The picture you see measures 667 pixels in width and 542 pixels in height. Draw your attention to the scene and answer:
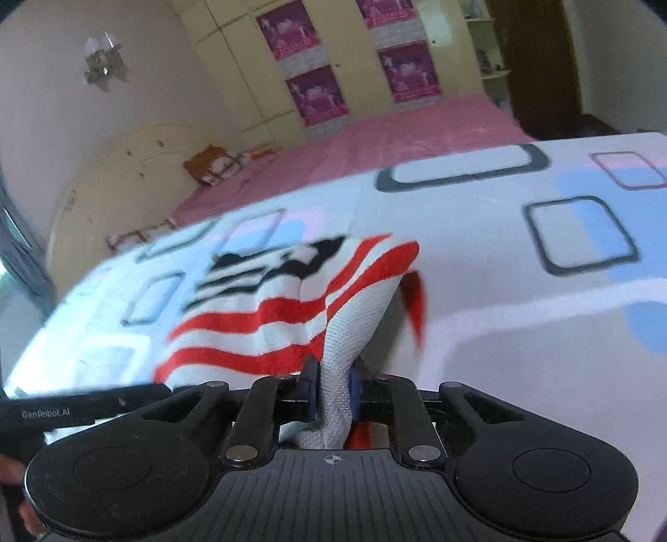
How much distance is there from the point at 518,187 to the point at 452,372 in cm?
25.2

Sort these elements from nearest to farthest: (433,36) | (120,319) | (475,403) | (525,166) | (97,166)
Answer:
(475,403) → (525,166) → (120,319) → (97,166) → (433,36)

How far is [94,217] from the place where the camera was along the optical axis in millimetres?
1129

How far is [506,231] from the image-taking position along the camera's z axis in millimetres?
266

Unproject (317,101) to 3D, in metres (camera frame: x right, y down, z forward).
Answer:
(-0.135, -1.469, 2.133)

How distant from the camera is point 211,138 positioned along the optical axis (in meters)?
2.005

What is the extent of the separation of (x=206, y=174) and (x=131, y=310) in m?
1.647

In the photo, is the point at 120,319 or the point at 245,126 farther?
the point at 245,126

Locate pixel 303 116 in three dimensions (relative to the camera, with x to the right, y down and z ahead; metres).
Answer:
(-0.252, -1.387, 2.229)

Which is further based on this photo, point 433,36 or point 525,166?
point 433,36

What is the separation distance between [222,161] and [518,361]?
210.9cm

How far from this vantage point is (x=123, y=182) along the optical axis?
1.298 metres

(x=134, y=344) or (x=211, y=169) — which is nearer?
(x=134, y=344)

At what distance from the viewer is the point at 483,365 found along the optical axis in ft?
0.587

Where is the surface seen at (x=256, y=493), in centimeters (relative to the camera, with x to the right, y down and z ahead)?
(-1.4, 3.6, 4.5)

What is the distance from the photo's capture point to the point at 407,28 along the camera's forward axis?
63.31 inches

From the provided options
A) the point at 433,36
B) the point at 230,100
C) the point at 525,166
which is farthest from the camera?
the point at 230,100

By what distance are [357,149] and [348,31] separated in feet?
4.270

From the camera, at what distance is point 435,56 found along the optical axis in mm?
1731

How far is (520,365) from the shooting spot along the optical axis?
6.58 inches

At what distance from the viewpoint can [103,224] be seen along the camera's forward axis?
3.876 feet

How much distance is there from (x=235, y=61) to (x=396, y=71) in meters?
1.275

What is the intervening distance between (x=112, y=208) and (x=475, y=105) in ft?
6.345
